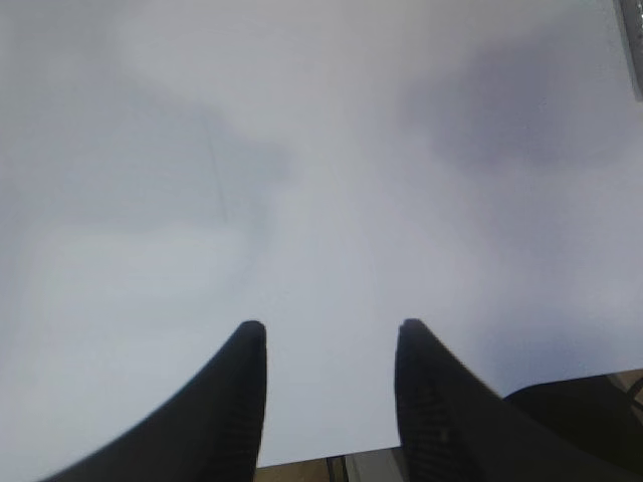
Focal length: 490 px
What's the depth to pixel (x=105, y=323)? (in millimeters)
In camera coordinates, pixel (x=105, y=323) has a depth of 273 millimeters.
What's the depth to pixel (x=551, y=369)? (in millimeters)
In camera coordinates, pixel (x=551, y=369) has a depth of 290 millimeters.
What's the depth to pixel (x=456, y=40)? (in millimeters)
In camera coordinates, pixel (x=456, y=40) has a depth of 269 millimeters.
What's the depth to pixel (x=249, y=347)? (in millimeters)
In camera coordinates, pixel (x=249, y=347) has a depth of 101 millimeters.
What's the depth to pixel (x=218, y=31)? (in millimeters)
In camera coordinates, pixel (x=218, y=31) has a depth of 260 millimeters.
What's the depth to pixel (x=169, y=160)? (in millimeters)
In camera coordinates, pixel (x=169, y=160) has a depth of 266 millimeters.
